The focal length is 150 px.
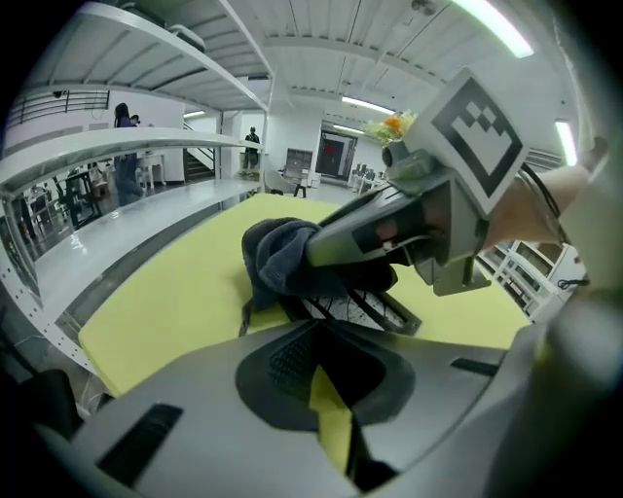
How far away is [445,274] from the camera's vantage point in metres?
0.09

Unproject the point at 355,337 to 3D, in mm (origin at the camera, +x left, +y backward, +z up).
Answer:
(-26, -80, -54)

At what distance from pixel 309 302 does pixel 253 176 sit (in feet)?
6.57

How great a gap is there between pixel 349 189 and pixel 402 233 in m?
6.06

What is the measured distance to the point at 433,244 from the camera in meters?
0.09

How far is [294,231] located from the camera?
12.5 centimetres

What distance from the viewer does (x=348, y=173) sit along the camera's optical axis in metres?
5.40

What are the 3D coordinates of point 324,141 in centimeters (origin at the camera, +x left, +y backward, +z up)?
(-44.2, -477.1, 403.2)

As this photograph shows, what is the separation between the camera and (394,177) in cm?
10.8

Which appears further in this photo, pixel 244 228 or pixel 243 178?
pixel 243 178

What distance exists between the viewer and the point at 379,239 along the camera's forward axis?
0.308ft

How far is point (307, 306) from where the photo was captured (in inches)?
5.95

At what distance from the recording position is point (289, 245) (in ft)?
0.39

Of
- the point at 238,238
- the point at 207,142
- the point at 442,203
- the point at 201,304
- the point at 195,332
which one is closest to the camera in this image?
the point at 442,203

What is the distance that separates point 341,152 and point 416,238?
6238 mm

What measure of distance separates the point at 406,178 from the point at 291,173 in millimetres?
4997

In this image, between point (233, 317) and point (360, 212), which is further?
point (233, 317)

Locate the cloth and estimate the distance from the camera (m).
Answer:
(277, 258), 0.113 m
